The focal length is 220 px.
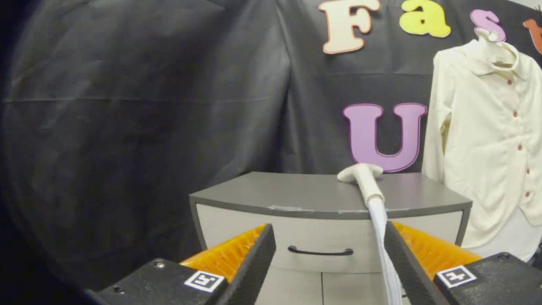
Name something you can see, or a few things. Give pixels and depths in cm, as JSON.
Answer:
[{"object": "cream buttoned shirt", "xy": [496, 142], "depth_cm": 32.1}, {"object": "cabinet", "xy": [302, 196], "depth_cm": 42.5}]

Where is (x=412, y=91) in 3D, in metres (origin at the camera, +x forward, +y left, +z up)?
(0.669, -0.511, 0.259)

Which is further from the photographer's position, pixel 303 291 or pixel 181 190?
pixel 181 190

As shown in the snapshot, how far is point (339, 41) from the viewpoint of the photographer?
0.766 metres

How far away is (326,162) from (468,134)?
21.68 inches

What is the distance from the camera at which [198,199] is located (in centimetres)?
43.4

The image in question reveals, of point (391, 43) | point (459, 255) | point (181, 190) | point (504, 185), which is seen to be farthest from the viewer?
point (391, 43)

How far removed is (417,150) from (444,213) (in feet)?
1.641

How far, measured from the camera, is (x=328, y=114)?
0.824 m

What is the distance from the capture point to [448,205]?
0.263m

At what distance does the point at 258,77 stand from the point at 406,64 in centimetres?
56.9

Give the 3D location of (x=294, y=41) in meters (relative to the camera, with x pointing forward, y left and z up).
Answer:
(0.844, -0.072, 0.540)

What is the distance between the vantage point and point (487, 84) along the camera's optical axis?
32.8 centimetres

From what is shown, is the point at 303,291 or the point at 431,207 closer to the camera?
the point at 431,207

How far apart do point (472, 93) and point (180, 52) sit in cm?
79.0

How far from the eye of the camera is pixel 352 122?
783mm

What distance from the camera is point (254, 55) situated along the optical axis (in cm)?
75.6

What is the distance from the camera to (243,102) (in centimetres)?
72.1
